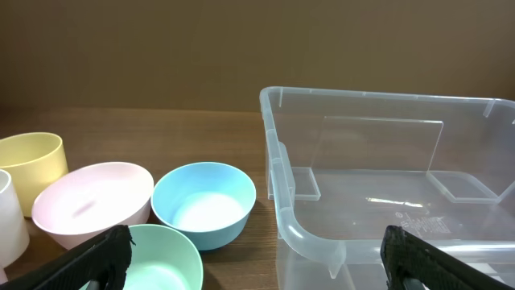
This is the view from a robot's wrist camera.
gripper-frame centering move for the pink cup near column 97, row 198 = left 8.1 inches, then down 5.4 inches
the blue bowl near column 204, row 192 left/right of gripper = left
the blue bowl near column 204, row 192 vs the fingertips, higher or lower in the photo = higher
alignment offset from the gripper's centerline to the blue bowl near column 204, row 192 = left 2.9 inches, then down 5.7 inches
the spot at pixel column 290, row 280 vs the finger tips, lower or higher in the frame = lower
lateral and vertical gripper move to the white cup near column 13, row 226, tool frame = left 9.4 inches, then down 4.3 inches
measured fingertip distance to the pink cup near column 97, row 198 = 12.5 inches
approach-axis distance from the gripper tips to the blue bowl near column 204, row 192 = 8.8 inches
